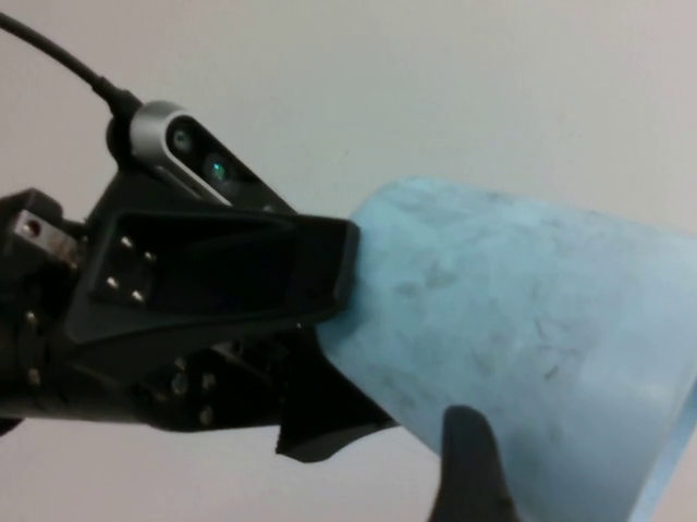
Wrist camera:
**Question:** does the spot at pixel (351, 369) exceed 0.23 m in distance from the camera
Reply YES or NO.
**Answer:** NO

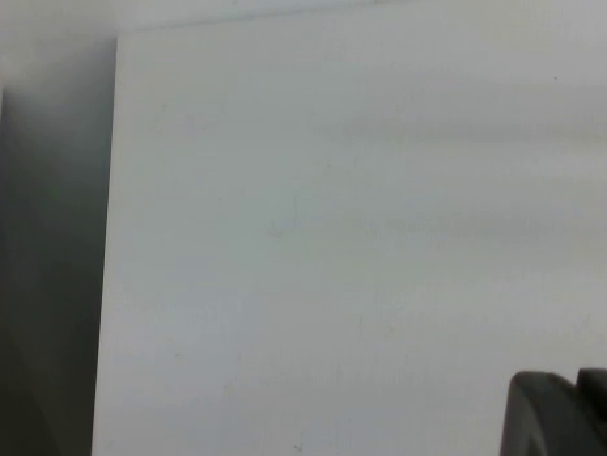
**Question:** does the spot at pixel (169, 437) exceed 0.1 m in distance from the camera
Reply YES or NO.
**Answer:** YES

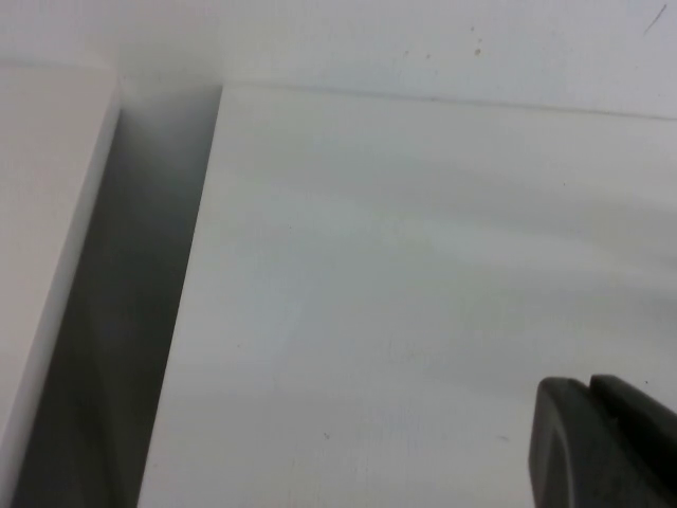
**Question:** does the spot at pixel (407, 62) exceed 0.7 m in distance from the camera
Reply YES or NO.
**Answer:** NO

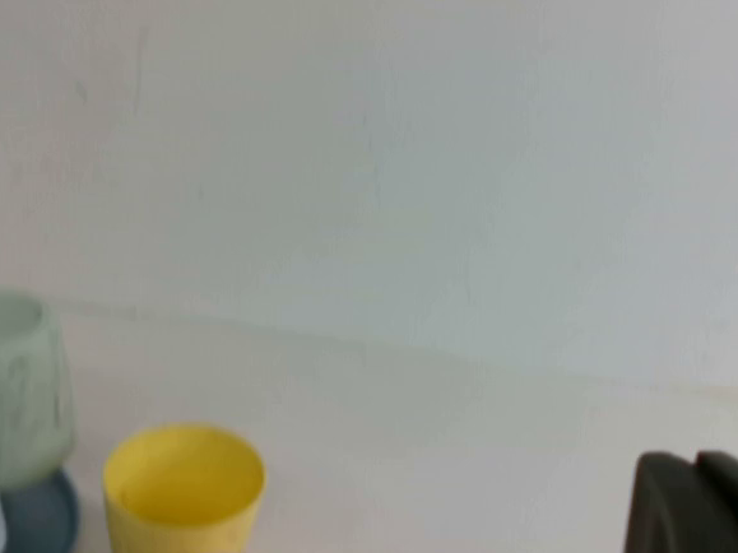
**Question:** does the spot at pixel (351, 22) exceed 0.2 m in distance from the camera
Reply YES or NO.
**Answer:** YES

